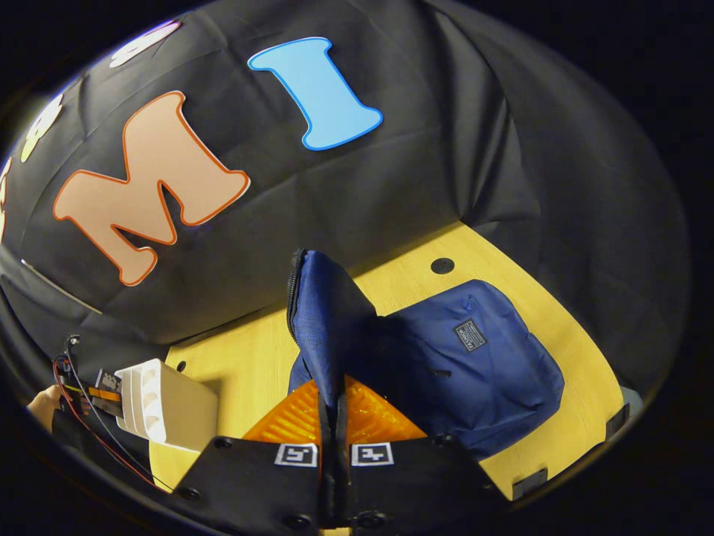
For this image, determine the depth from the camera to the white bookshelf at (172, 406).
~11.2 inches
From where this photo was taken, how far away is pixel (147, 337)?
~19.5 inches
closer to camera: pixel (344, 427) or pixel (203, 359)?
Pixel (344, 427)
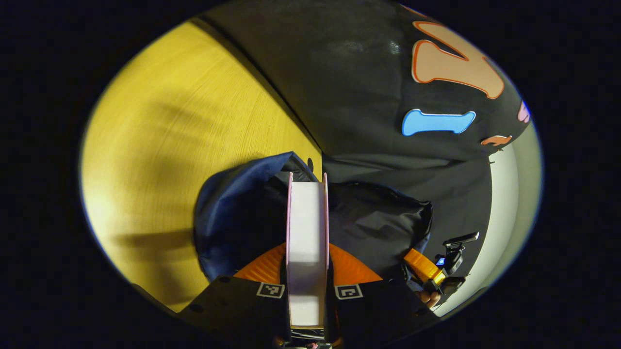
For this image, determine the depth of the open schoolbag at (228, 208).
~6.3 inches
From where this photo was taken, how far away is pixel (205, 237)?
~5.3 inches
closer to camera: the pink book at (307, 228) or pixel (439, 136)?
The pink book at (307, 228)
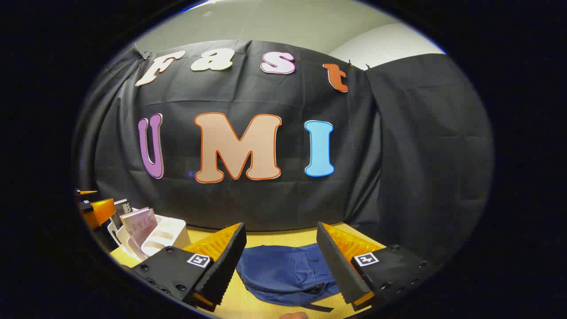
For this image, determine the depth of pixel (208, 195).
~20.6 inches
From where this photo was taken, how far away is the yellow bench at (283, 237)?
~23.7 inches
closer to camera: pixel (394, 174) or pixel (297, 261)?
Pixel (297, 261)
